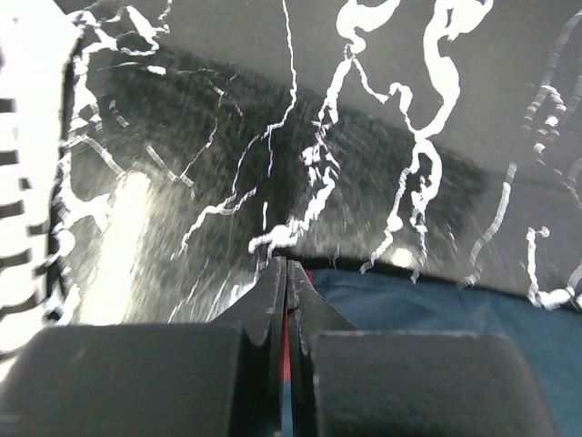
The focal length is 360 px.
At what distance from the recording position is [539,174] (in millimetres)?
180

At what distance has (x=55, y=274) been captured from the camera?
0.153 metres

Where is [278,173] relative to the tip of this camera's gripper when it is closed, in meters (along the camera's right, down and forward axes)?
(-0.004, -0.041, 0.009)

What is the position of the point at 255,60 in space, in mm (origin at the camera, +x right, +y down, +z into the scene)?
(-15, -66, 144)

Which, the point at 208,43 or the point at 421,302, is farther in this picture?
the point at 421,302

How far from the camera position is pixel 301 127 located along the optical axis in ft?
0.507

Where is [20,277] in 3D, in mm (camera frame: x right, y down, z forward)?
(-105, 21, 135)

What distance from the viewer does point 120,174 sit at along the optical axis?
0.147 m

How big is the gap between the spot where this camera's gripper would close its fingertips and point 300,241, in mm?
22

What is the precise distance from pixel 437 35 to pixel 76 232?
0.178 m

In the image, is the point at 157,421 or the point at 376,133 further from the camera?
the point at 376,133

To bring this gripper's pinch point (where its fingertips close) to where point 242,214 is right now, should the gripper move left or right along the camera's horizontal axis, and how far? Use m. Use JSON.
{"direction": "left", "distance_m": 0.021}

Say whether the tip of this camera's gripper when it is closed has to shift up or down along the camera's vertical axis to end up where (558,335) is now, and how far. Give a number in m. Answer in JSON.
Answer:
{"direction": "down", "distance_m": 0.046}

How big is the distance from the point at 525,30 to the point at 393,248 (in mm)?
116

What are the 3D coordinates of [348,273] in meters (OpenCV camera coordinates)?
(0.028, 0.026, 0.176)

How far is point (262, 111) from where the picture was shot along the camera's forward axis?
0.150 m

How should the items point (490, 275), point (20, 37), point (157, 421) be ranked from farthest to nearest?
point (490, 275), point (20, 37), point (157, 421)

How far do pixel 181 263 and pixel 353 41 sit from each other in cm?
12.2

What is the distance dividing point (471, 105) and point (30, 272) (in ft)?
0.666

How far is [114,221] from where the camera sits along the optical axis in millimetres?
152

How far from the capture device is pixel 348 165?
0.162 metres

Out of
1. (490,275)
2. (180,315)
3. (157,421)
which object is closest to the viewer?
(157,421)

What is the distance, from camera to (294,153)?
0.515 ft

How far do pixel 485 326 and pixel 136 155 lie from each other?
0.638 feet

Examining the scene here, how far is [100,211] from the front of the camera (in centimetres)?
15.0

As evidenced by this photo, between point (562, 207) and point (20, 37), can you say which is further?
point (562, 207)
